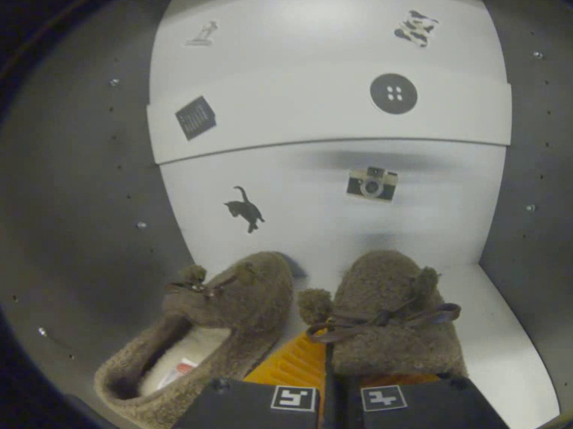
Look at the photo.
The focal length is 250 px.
What's the distance to pixel (196,197) from the camera position?
(A) 1.47 m
(B) 0.24 m
(C) 0.44 m
(D) 0.81 m
(B) 0.24 m
Are the camera and pixel (221,160) separated by more than 0.1 m?
(A) No
(B) Yes
(B) Yes
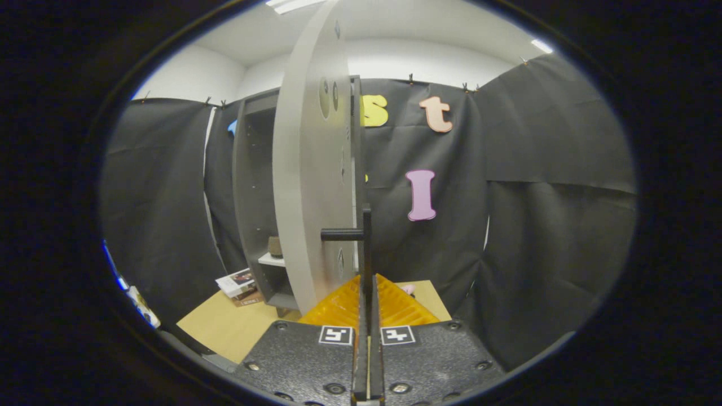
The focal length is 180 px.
What's the distance to pixel (260,303) from the camera position?
(A) 0.18 m
(B) 0.34 m
(C) 1.28 m
(D) 0.66 m
(D) 0.66 m
Are the camera and pixel (419,227) separated by more than 2 m?
(A) Yes
(B) No
(B) No
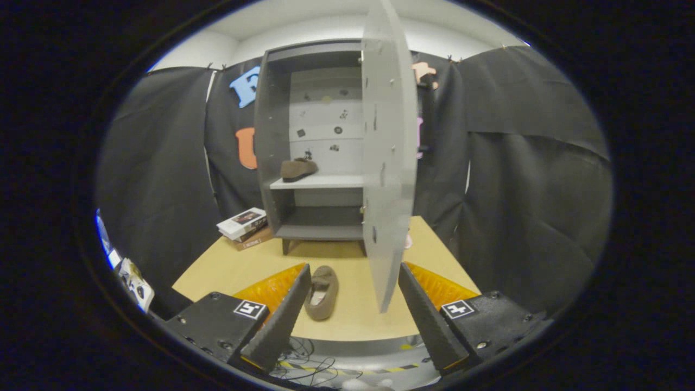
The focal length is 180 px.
What's the distance to pixel (236,164) from the camera position?
(A) 0.91 m
(B) 0.51 m
(A) 0.91 m
Are the camera and pixel (284,300) separated by more than 0.04 m?
(A) Yes
(B) No
(A) Yes
